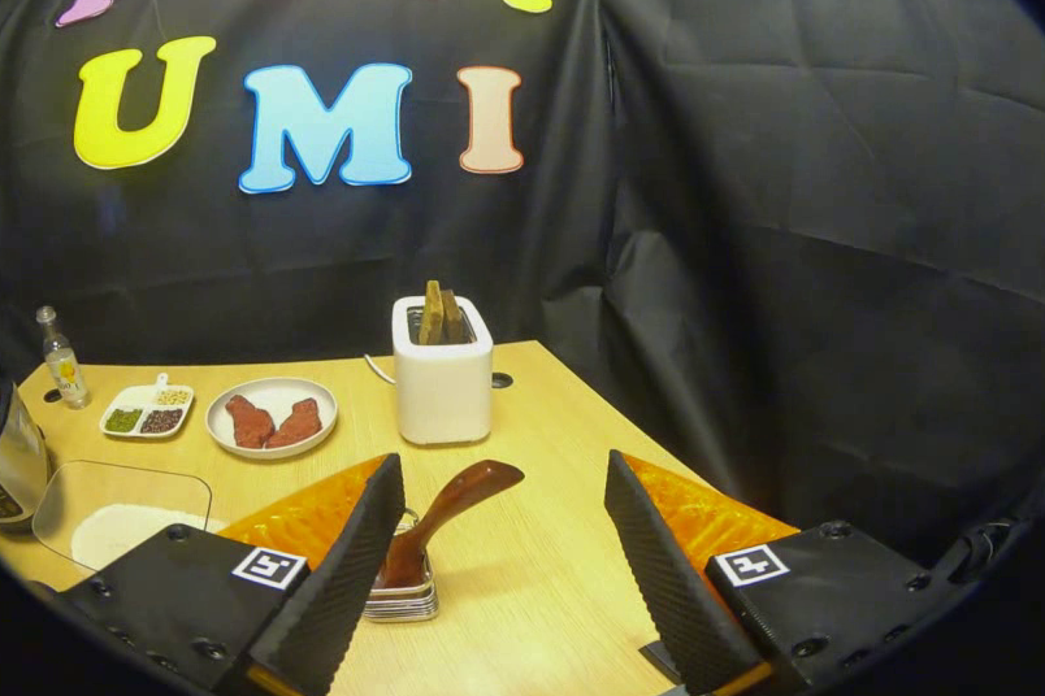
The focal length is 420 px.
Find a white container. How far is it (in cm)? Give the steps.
Location: (445, 391)
Edges: (394, 371), (491, 366)
Apparent span = √((491 − 394)² + (371 − 366)²) = 97 px
True span ≈ 11.8 cm
Depth = focal length × true span / apparent span = 420 × 11.8 / 97 = 51.1 cm
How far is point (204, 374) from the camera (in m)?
0.61
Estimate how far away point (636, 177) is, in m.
1.00
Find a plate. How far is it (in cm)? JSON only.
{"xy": [277, 391], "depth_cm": 57.8}
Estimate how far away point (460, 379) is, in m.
0.49
